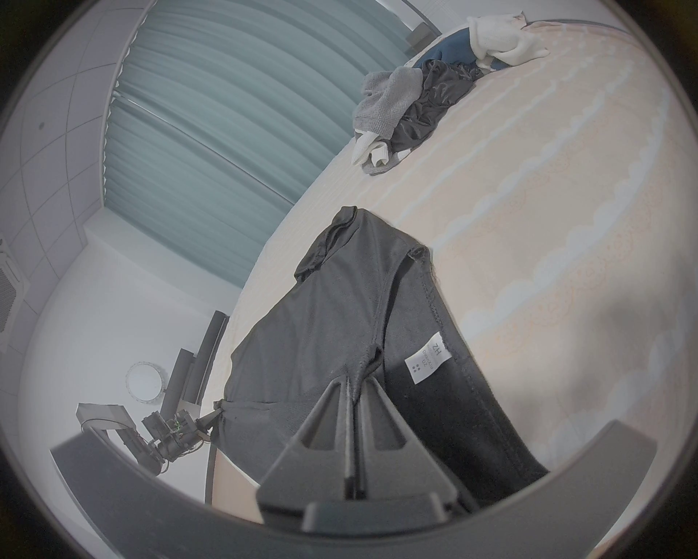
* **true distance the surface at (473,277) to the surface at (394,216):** 13.8 centimetres
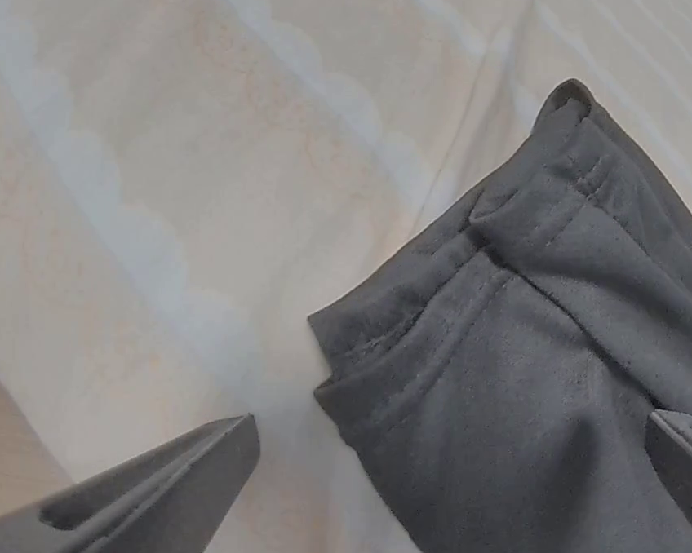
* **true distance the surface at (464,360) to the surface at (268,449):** 5.4 centimetres
